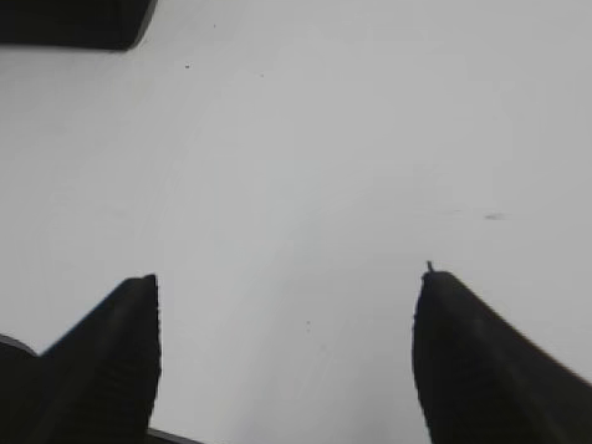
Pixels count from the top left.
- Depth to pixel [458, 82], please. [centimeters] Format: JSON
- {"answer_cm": 40.3}
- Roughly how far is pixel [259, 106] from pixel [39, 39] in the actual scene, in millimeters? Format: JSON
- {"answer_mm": 164}
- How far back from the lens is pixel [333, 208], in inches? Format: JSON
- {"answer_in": 13.9}
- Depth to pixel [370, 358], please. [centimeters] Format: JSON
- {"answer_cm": 31.0}
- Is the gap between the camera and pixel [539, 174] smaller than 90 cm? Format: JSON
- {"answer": true}
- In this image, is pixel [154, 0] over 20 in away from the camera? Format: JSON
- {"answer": false}
